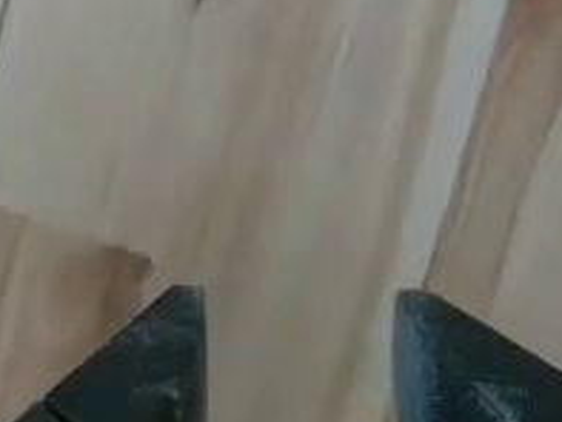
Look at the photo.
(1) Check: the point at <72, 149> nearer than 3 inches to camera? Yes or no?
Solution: No.
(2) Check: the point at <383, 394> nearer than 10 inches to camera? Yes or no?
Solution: Yes.
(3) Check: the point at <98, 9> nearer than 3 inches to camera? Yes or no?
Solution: No.
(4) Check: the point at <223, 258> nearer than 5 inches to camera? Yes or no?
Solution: No.
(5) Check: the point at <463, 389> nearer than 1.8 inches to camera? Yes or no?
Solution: No.
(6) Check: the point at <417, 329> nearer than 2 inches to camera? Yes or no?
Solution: No.
